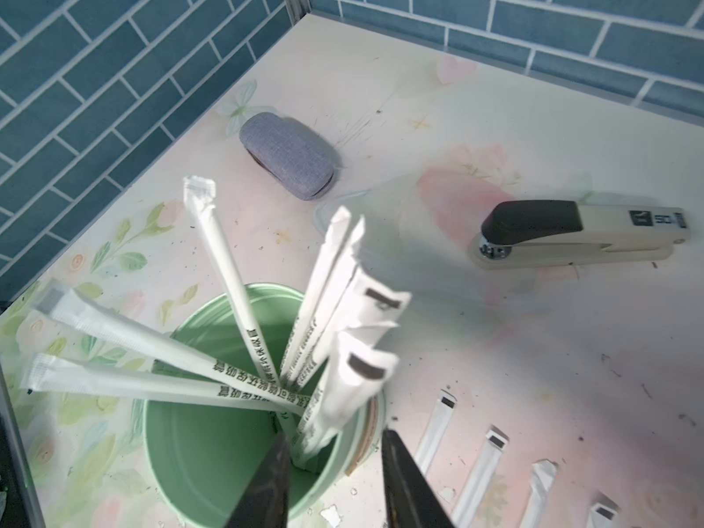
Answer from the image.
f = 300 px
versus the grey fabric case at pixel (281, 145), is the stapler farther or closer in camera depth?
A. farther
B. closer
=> B
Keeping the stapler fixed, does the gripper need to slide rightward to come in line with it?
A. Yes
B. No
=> A
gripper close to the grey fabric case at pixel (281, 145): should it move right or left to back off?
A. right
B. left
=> A
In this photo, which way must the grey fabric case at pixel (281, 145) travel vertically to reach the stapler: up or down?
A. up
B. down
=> B
